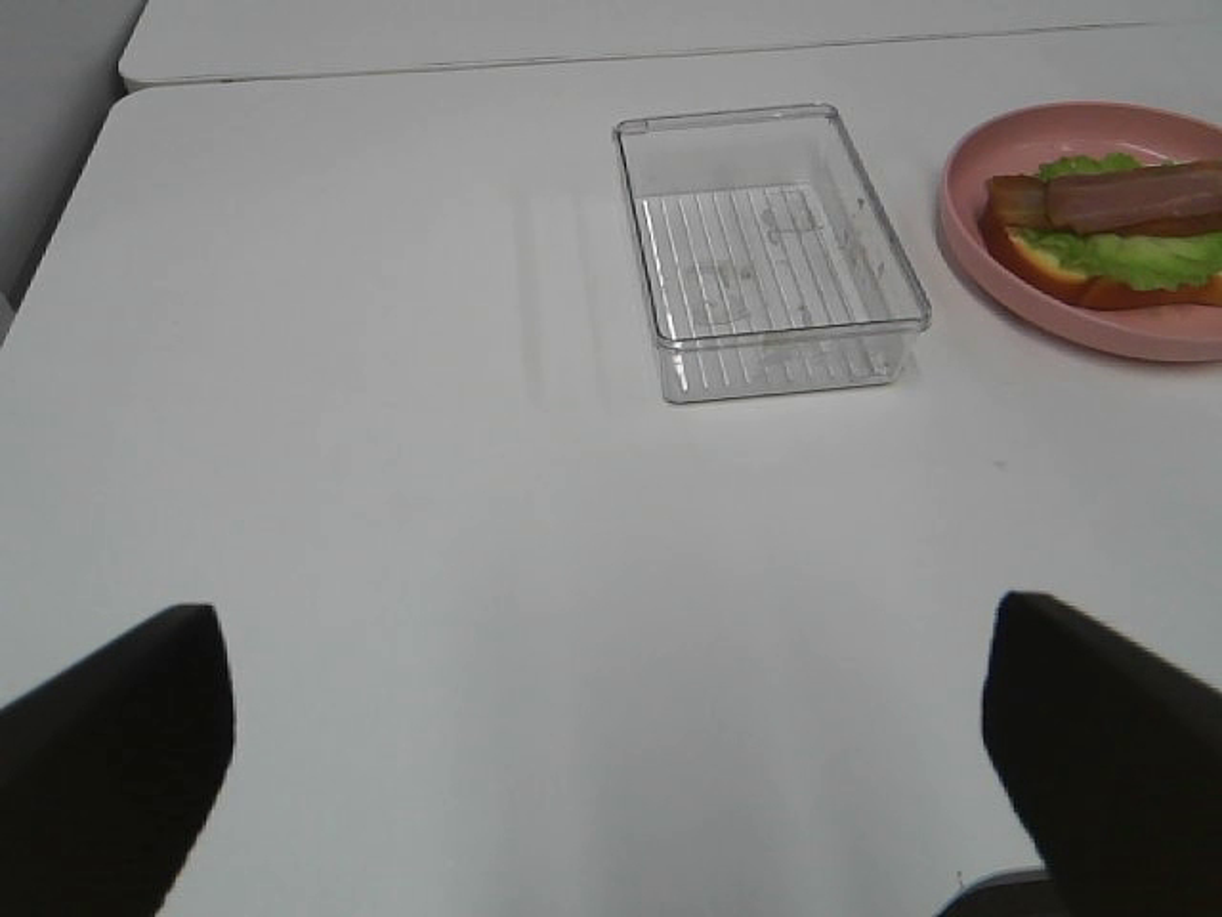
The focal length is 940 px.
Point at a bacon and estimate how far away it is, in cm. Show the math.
Position in the image: (1152, 195)
Opposite edges: (1132, 171), (1137, 224)
Apparent span = √((1137 − 1132)² + (224 − 171)²) = 53 px
True span ≈ 3.0 cm
Distance = focal length × true span / apparent span = 940 × 3.0 / 53 = 53.2 cm
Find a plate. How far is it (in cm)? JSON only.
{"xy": [1024, 138], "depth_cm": 59.8}
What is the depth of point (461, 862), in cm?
33.6
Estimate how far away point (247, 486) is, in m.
0.447
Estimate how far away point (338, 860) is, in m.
0.337
